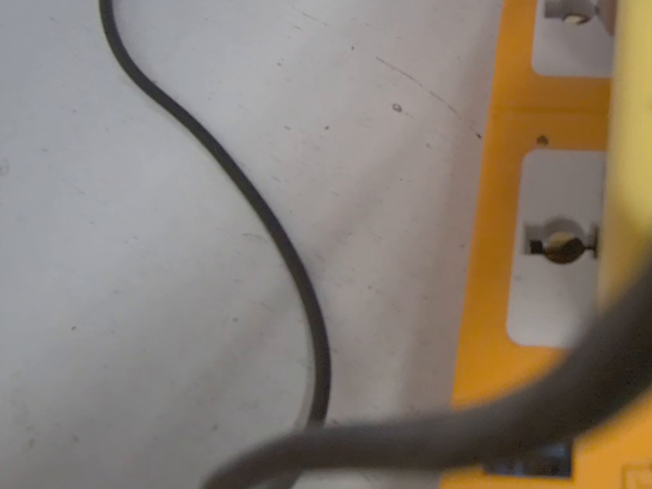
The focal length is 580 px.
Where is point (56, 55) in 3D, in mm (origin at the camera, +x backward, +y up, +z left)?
(-198, 53, 73)

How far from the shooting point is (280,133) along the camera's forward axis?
0.17m

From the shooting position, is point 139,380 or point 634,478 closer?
point 634,478

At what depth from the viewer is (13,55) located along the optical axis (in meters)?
0.20

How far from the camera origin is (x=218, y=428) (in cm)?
14.4

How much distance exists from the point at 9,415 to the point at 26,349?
0.01 meters

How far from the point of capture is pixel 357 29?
17.3 centimetres

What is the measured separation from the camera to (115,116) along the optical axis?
0.18 meters

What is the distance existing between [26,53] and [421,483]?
16.2cm

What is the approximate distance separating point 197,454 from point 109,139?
8.4cm

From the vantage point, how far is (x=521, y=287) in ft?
0.33

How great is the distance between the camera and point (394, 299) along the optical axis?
14.1 centimetres

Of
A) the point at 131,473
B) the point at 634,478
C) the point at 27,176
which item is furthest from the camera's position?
the point at 27,176

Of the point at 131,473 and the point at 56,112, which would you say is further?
the point at 56,112

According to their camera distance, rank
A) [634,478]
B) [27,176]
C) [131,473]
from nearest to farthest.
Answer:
[634,478] → [131,473] → [27,176]

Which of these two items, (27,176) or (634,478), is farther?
(27,176)

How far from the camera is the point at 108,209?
6.82 inches

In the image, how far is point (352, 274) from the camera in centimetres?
14.7

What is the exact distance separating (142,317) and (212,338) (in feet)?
0.06

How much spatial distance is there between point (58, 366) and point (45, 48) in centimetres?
9.1

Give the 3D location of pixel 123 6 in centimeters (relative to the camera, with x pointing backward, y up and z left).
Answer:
(-19.9, 6.9, 5.8)

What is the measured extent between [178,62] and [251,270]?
67mm

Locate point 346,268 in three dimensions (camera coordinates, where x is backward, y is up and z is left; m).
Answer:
(-0.147, -0.005, -0.006)
